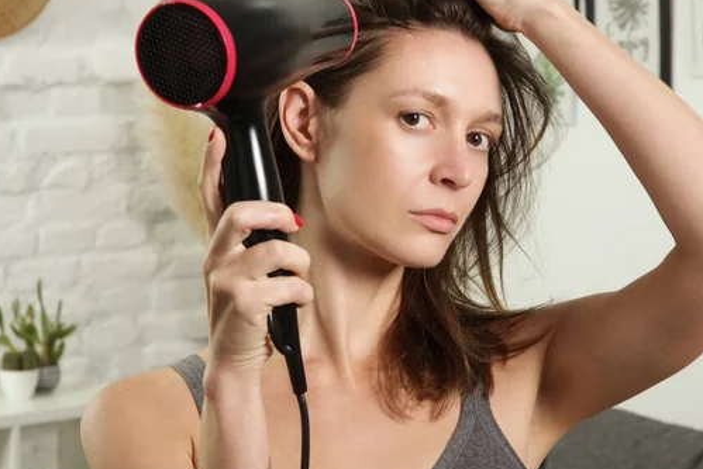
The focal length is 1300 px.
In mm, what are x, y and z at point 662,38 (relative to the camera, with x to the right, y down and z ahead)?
(784, -493, 3277)

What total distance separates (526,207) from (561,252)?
1.83 m

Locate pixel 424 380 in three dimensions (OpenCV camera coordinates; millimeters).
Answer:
(83, 167, 1483)

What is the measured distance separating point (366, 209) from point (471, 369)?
0.28 meters

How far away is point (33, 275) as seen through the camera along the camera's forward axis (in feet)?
10.3

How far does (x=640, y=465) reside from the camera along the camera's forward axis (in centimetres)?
223

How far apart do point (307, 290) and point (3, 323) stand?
2207mm

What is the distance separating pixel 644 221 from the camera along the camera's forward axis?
328 centimetres

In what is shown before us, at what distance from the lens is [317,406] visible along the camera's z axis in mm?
1479

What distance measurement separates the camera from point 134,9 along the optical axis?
3.26m

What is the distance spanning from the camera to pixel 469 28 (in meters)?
1.40

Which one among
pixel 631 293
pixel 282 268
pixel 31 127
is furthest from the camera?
pixel 31 127

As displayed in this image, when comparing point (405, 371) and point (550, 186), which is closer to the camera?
point (405, 371)

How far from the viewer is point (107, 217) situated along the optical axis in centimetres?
324

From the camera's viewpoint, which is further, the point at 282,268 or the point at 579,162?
the point at 579,162

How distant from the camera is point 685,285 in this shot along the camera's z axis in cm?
128

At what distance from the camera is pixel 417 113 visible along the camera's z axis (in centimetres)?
133

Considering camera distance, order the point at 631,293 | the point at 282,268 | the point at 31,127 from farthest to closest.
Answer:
the point at 31,127 > the point at 631,293 > the point at 282,268

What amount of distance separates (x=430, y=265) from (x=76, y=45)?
2070mm

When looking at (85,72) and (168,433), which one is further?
(85,72)

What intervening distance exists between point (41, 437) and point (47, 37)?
971mm

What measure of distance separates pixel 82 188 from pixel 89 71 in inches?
11.3

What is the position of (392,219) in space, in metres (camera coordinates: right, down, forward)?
(0.04, -0.02, 1.31)
